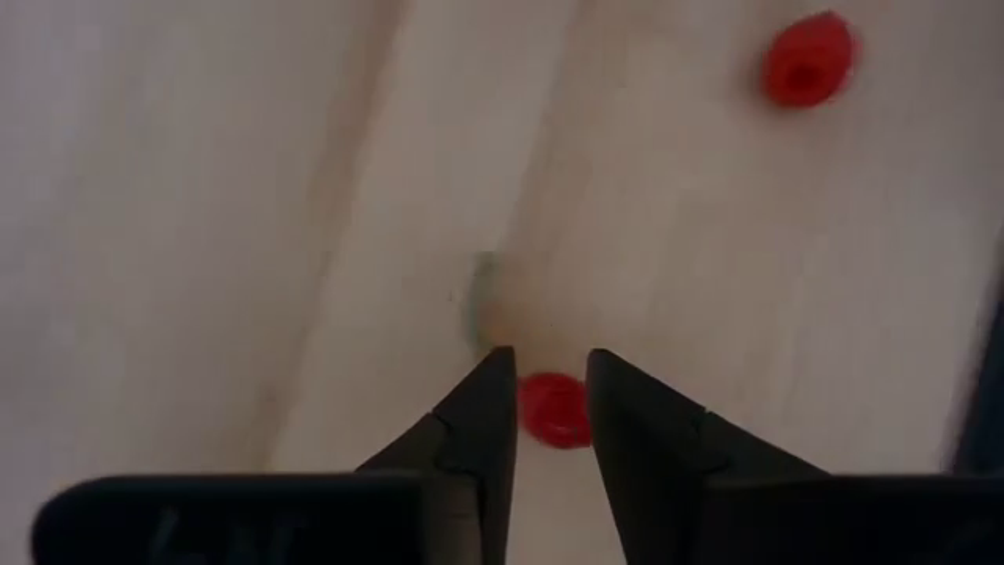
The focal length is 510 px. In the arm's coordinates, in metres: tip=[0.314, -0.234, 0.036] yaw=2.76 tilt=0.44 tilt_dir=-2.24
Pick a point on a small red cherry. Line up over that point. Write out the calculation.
Small red cherry: at (810, 54)
Where the gripper would land: (521, 361)
Gap right in the image ≈ 0.077 m
Gap up in the image ≈ 0.086 m
Image right, in the arm's axes = (cos(yaw), sin(yaw)) = (cos(2.76), sin(2.76)) = (-0.928, 0.372)
Image up, in the arm's axes = (-sin(yaw), cos(yaw)) = (-0.372, -0.928)
Move = gap right × image right + gap up × image up = 0.077 × (-0.928, 0.372) + 0.086 × (-0.372, -0.928) = (-0.103, -0.051) m
New position = tip + move = (0.314, -0.234) + (-0.103, -0.051) = (0.211, -0.285) m
Distance to move = √((-0.103)² + (-0.051)²) = 0.115 m
Already lined up (within 0.02 m)? 0.115 ≥ 0.02, so no
